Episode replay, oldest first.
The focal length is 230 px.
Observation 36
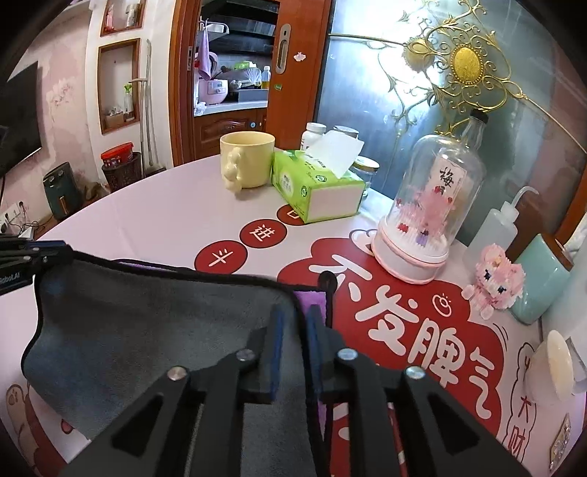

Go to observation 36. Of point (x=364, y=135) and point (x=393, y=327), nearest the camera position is point (x=393, y=327).
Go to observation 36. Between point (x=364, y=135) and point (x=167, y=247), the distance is 43.6 centimeters.
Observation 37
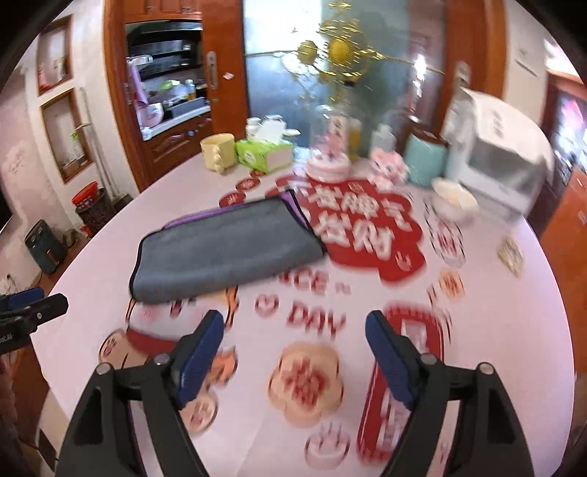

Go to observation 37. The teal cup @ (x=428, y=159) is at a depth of 44.4 centimeters.
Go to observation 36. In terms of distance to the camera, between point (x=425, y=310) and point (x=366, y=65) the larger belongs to point (x=366, y=65).
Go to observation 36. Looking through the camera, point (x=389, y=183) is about 44.0 centimeters away.
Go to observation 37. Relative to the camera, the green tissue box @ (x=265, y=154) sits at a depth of 49.6 centimeters.
